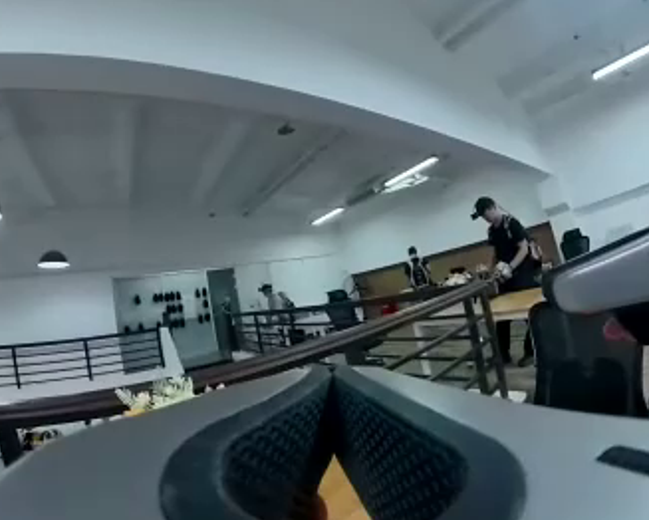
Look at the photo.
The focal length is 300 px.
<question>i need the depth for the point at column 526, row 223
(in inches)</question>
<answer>Looks like 196.3 in.</answer>
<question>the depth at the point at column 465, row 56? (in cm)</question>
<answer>Depth: 302.5 cm.</answer>
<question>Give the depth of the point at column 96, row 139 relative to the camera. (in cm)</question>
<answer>Close to 324.7 cm.</answer>
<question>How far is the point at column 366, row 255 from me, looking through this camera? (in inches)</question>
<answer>The depth is 291.8 in.</answer>
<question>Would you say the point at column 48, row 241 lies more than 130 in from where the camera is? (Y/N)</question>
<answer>Y</answer>
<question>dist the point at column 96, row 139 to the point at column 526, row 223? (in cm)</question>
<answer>They're about 715.0 cm apart.</answer>
